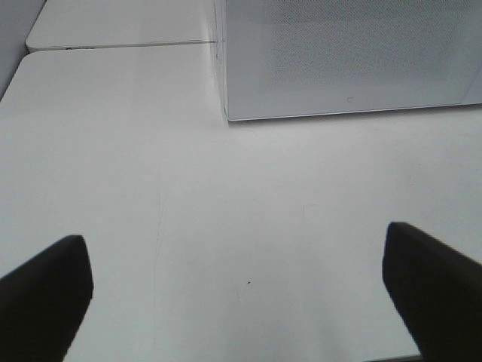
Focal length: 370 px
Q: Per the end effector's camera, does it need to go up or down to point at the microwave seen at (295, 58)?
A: Up.
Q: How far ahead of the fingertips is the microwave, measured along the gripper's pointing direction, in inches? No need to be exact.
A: Approx. 14 inches.
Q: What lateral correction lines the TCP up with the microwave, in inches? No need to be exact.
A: Right by 3 inches.
